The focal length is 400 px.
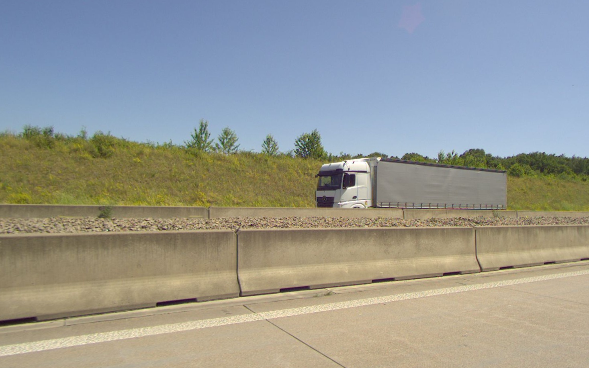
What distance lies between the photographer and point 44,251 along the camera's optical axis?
5021mm

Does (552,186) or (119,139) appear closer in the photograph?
(119,139)

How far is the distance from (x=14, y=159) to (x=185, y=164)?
38.3ft

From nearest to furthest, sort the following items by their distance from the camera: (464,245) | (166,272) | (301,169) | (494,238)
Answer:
1. (166,272)
2. (464,245)
3. (494,238)
4. (301,169)

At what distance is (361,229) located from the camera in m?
7.69

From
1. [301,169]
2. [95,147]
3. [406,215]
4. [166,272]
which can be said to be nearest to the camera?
[166,272]

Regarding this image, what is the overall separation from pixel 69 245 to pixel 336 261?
4.36 metres

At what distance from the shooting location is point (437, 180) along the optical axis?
26.8 meters

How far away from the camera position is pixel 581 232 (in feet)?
39.8

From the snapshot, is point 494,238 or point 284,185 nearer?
point 494,238

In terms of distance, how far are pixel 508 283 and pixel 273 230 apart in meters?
4.78

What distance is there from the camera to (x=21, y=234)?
595 cm

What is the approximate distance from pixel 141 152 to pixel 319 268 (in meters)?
28.9

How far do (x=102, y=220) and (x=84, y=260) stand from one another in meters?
1.78

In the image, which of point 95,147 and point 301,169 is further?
point 301,169

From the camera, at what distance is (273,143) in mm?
43087

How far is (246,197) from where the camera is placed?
32252mm

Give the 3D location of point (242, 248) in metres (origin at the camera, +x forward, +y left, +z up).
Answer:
(6.48, 0.86, -1.02)

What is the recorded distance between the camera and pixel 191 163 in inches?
1338

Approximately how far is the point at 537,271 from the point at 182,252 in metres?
8.00

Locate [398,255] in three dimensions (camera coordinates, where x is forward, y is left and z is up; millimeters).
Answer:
(8121, -2154, -1424)

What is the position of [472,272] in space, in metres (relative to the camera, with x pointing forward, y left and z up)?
(8.77, -4.01, -1.92)

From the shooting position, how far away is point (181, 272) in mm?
5956
